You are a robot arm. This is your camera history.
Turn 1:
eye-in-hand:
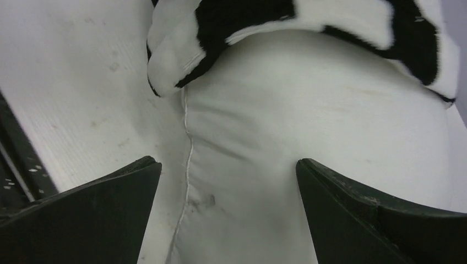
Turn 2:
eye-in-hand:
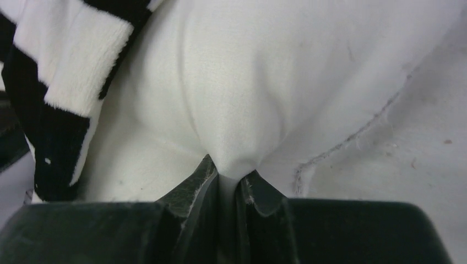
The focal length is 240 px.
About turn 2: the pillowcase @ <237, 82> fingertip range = 49 mm.
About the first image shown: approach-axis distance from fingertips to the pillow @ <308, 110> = 22 mm.
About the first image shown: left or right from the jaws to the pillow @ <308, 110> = Right.
